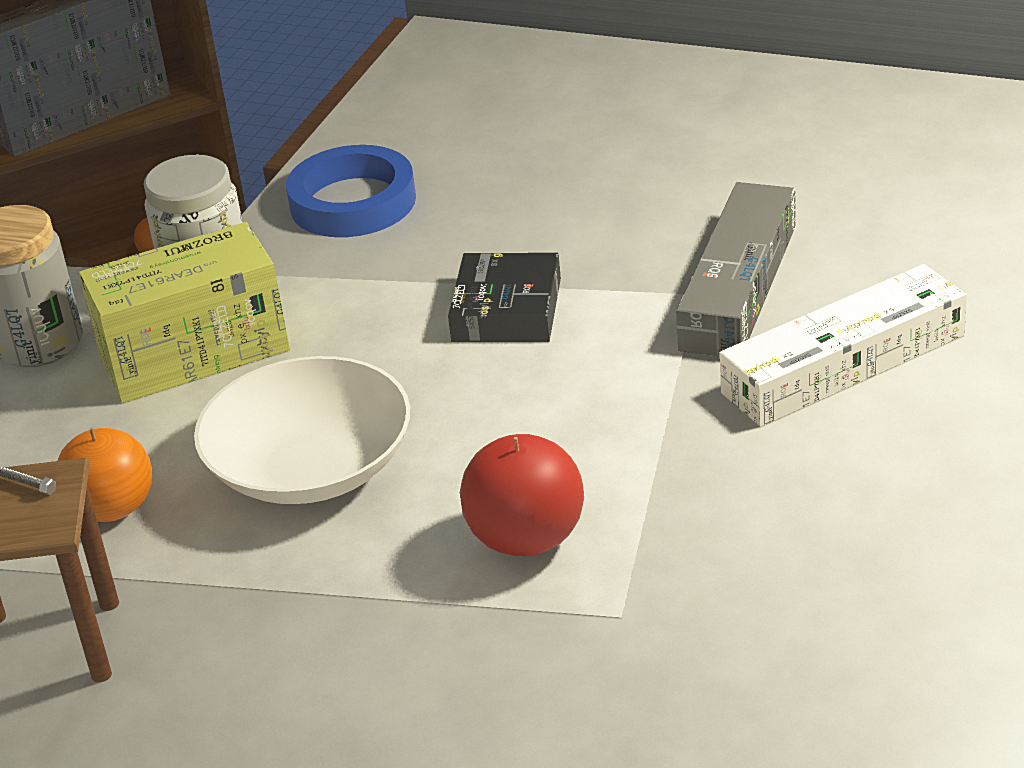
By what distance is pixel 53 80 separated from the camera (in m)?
3.092

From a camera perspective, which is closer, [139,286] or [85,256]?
[139,286]

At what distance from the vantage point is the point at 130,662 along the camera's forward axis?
132.7cm

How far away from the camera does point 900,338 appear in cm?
148.7

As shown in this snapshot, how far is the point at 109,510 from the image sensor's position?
141.0 cm

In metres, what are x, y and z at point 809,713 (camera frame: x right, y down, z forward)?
(0.176, 0.195, 1.242)

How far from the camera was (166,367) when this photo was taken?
5.062ft

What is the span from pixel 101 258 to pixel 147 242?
104mm

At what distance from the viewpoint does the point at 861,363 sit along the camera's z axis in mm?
1479

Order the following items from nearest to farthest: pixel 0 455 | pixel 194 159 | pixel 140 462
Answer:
pixel 140 462 → pixel 0 455 → pixel 194 159

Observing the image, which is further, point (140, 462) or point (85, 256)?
point (85, 256)

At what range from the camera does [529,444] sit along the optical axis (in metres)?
1.348

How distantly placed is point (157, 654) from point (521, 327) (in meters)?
0.385

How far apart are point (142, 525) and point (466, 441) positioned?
0.757 feet

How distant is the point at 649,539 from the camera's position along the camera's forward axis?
4.516 feet

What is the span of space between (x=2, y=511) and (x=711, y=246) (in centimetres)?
57.7

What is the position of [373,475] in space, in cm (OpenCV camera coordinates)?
(-9.3, 6.2, 141.5)
